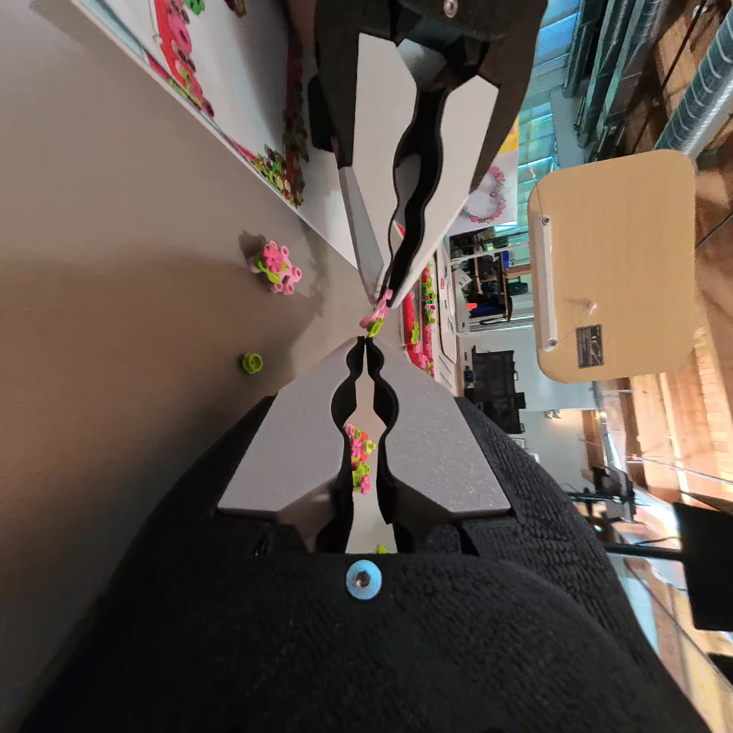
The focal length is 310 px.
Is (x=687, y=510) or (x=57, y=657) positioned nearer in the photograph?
(x=57, y=657)

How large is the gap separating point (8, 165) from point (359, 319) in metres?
0.166

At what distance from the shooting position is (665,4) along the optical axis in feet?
12.060

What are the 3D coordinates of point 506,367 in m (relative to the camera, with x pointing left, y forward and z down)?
(-1.258, 2.772, 0.012)

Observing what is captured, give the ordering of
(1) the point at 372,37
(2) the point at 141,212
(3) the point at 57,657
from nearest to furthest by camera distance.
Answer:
(3) the point at 57,657, (2) the point at 141,212, (1) the point at 372,37

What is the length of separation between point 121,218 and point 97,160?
1.4cm

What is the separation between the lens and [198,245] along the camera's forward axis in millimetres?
101

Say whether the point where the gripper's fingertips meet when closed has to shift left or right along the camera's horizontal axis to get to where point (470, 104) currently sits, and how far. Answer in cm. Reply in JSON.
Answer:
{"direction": "right", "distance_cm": 4.4}

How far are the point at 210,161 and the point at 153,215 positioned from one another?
3.5 centimetres

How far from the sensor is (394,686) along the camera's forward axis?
4.0cm

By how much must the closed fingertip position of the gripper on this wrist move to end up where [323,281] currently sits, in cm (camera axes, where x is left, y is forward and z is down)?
(2.4, 2.0, -3.4)

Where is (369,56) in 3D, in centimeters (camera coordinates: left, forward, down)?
(-0.1, 11.3, -11.4)

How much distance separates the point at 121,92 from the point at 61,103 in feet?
0.059

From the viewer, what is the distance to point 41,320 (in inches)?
2.54

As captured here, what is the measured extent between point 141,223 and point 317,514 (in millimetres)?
90

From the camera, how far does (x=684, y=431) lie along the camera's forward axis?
14.270ft

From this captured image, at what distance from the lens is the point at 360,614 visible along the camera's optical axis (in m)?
0.046

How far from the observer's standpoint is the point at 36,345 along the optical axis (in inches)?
2.50

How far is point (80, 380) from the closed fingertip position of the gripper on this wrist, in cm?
10.7

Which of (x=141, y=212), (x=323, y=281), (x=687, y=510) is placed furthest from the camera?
(x=687, y=510)

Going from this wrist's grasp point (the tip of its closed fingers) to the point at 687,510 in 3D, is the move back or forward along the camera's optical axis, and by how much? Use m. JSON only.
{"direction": "forward", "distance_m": 0.313}

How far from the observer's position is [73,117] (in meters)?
0.072

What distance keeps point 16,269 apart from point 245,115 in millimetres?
105

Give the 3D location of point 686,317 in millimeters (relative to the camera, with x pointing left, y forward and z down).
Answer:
(-511, 492, -78)

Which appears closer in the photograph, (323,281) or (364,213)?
(364,213)

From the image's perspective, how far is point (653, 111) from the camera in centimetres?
433.5

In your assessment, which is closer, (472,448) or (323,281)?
(472,448)
